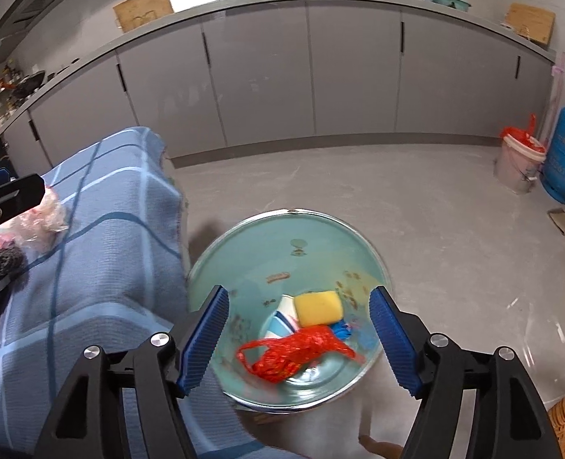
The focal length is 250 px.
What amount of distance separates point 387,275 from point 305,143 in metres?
1.04

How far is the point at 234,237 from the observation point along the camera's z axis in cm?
29.7

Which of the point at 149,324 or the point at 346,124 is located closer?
the point at 149,324

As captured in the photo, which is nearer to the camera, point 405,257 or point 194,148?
point 405,257

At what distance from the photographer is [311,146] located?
1.17 meters

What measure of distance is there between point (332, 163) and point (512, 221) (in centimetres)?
84.9

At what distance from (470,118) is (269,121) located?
1.08m

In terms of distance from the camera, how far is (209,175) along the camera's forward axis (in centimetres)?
115.1

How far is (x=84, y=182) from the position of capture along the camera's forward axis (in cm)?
26.9

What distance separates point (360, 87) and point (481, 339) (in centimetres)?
105.7

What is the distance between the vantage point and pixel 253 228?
30.3cm

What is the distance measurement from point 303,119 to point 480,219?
0.87 m

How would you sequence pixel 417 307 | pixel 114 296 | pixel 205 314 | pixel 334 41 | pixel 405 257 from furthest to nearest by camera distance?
pixel 334 41, pixel 405 257, pixel 417 307, pixel 114 296, pixel 205 314

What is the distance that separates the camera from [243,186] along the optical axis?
1.06 m

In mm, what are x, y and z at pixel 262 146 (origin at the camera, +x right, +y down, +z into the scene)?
(-100, -396, 1171)

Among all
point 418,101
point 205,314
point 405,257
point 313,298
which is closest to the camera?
point 205,314

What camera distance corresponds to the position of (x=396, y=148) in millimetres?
1132

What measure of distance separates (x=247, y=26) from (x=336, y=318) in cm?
103.2

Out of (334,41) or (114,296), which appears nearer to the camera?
(114,296)

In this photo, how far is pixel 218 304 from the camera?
3.99 inches

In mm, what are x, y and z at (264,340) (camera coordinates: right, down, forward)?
(-27, 159, 338)

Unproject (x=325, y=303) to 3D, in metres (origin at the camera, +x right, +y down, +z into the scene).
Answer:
(0.064, 0.112, 0.371)

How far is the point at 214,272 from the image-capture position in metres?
0.29
